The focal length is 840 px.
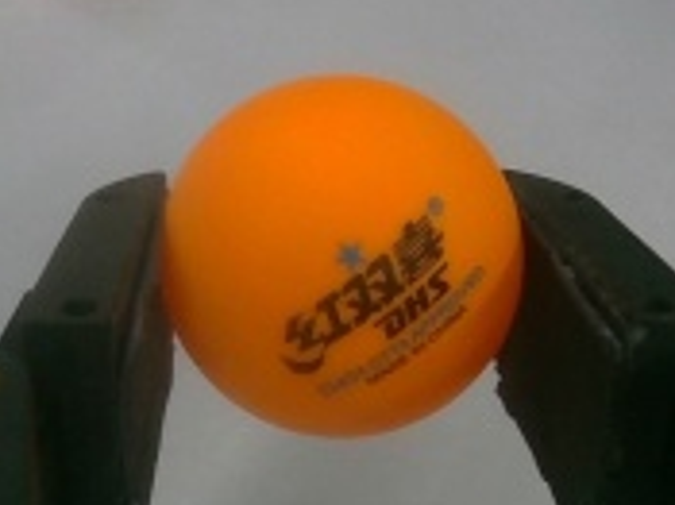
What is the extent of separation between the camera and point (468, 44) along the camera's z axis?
26.8 cm

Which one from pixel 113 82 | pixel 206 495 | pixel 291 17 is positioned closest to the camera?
pixel 206 495

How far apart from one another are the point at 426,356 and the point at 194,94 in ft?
0.55

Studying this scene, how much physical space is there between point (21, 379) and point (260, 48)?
19.2 cm

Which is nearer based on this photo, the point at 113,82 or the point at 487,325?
the point at 487,325

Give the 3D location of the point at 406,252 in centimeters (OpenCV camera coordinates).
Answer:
(0.5, 0.0, 6.9)

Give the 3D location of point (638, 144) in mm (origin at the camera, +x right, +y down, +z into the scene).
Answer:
(90, -33, 262)

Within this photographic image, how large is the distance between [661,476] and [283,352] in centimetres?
3.4

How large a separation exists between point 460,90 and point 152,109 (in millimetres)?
94

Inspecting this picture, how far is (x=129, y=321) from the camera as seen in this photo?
0.244ft

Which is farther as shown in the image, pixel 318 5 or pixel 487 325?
pixel 318 5

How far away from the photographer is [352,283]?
68mm

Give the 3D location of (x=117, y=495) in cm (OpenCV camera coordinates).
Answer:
(-1.9, 2.1, 7.3)

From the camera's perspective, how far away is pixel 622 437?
0.07 meters

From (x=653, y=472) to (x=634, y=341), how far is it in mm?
13

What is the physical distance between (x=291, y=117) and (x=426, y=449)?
0.13 m

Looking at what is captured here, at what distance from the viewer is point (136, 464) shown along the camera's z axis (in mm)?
78

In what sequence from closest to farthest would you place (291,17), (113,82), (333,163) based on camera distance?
(333,163) < (113,82) < (291,17)

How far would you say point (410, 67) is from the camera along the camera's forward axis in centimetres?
25.6

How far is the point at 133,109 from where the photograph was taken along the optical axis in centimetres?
22.0

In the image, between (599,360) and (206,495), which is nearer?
(599,360)

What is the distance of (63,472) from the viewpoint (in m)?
0.07

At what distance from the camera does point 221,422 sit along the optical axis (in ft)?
0.59
